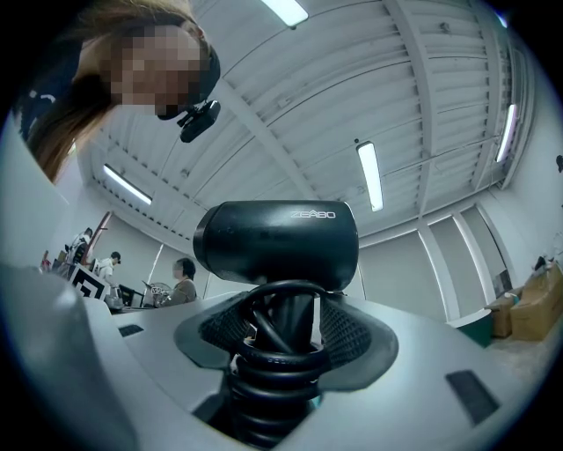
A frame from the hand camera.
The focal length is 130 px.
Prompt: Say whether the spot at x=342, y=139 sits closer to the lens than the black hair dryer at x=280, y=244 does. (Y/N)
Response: N

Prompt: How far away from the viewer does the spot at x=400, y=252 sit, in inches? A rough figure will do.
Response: 103

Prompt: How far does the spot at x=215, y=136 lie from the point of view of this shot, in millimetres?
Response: 1566

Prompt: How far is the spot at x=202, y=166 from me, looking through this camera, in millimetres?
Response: 1932

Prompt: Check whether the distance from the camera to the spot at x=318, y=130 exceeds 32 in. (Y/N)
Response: Y

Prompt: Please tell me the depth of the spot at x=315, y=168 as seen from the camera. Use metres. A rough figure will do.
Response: 1.98

